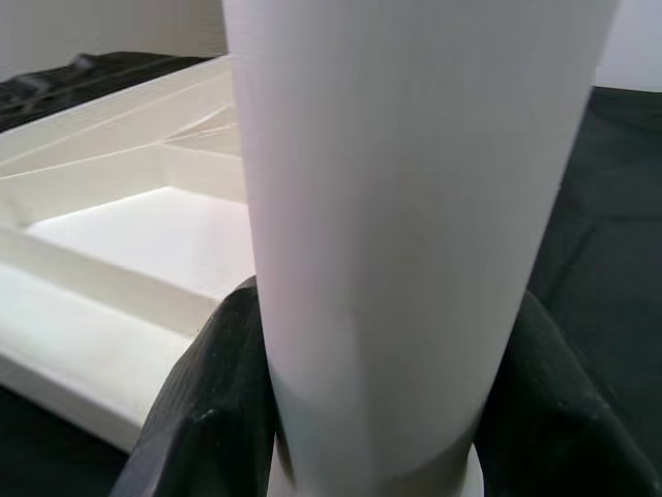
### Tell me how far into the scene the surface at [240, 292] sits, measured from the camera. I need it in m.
0.071 m from the camera.

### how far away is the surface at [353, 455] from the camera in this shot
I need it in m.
Estimated at 0.061 m.

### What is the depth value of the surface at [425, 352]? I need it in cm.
Approximately 5.3 cm.

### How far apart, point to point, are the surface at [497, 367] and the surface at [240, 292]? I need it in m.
Close to 0.042 m.

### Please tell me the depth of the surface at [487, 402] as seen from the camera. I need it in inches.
Close to 2.5 in.

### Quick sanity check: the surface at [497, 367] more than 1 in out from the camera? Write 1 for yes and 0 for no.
1

